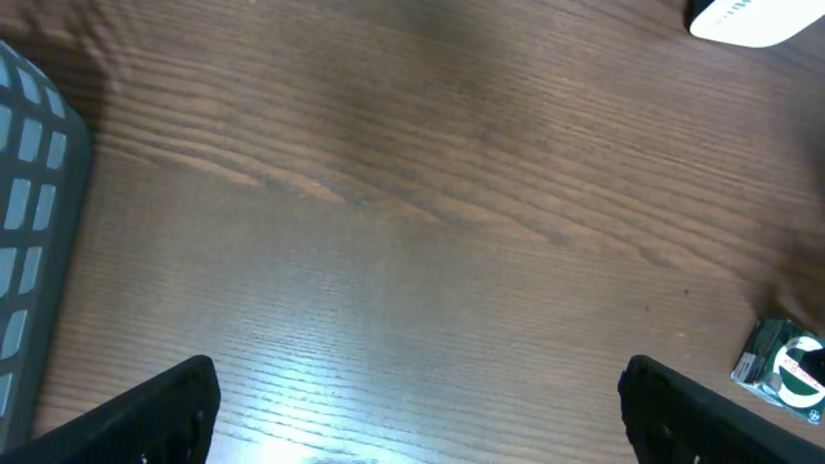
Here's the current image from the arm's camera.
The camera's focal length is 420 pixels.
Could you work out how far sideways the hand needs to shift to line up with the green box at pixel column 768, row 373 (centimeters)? Probably 28.3 centimeters to the right.
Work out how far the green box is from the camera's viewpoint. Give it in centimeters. Looks like 33.0 centimeters.
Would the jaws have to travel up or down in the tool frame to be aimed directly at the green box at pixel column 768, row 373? It's down in the gripper's frame.
